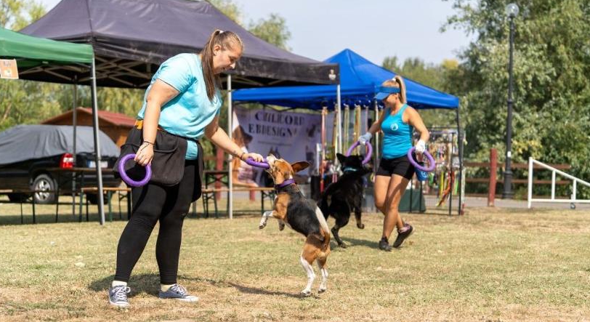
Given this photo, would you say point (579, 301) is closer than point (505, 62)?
Yes

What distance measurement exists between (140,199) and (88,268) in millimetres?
2113

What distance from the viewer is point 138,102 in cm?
3867

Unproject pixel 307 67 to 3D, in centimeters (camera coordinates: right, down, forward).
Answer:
(21, -157, 1348)

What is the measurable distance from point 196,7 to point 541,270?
8334 millimetres

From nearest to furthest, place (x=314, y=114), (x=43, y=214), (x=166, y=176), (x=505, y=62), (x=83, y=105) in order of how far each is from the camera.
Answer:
(x=166, y=176), (x=43, y=214), (x=314, y=114), (x=505, y=62), (x=83, y=105)

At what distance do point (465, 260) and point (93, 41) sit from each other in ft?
19.3

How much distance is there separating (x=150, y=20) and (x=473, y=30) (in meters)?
20.8

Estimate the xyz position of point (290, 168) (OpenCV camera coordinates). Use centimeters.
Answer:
(-4, 6, 614)

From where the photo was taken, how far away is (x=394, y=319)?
4963 mm

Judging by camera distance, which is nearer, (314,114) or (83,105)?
(314,114)

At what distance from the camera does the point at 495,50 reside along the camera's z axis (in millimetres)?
28577

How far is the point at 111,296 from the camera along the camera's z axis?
203 inches

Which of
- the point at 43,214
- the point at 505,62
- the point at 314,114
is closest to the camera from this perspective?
the point at 43,214

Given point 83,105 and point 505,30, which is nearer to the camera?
point 505,30

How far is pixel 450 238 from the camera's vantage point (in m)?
10.5

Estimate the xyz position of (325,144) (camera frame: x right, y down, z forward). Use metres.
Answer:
(0.62, -0.33, 16.06)

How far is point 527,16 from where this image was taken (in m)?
30.8

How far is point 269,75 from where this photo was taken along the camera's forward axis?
12811 mm

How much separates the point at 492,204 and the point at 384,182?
10970mm

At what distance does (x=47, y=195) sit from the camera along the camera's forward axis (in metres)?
18.4

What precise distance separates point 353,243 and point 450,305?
422cm

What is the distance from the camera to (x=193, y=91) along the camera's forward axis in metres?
5.19
